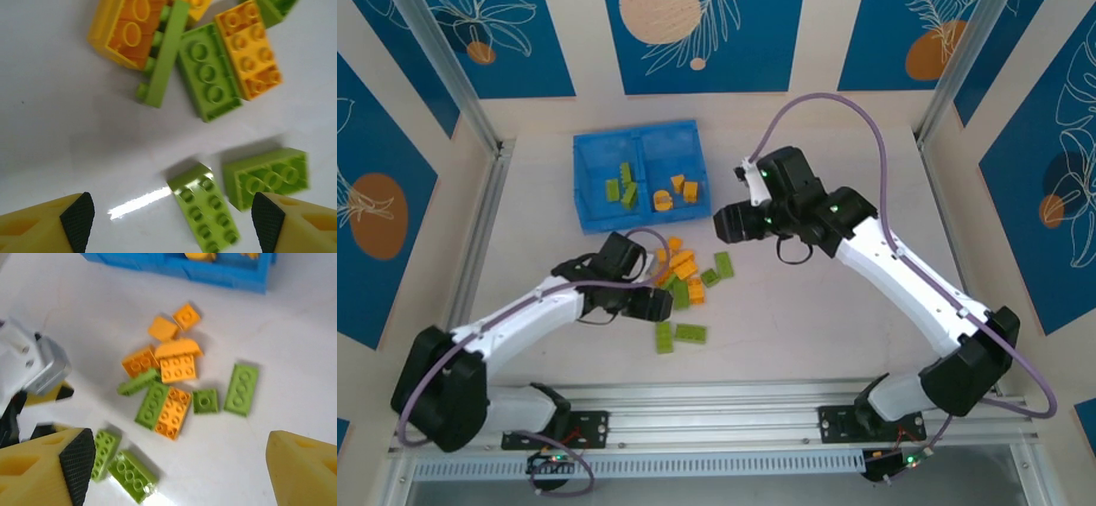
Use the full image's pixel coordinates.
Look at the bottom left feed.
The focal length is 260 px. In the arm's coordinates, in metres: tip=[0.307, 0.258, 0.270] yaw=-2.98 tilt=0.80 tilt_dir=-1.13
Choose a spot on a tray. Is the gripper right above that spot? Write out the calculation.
Tray: pixel (131, 255)
Spot straight below the gripper: (233, 431)
Gap right in the image ≈ -0.129 m
Gap up in the image ≈ 0.249 m
Image right, in the arm's axes = (cos(yaw), sin(yaw)) = (cos(-2.98), sin(-2.98)) = (-0.987, -0.161)
Image up, in the arm's axes = (-sin(yaw), cos(yaw)) = (0.161, -0.987)
Move = gap right × image right + gap up × image up = -0.129 × (-0.987, -0.161) + 0.249 × (0.161, -0.987) = (0.167, -0.225) m
Goal = tip + move = (0.307, 0.258) + (0.167, -0.225) = (0.474, 0.033) m
Distance to move = √(0.167² + (-0.225)²) = 0.280 m
Lined up (within 0.02 m)? 0.280 ≥ 0.02, so no
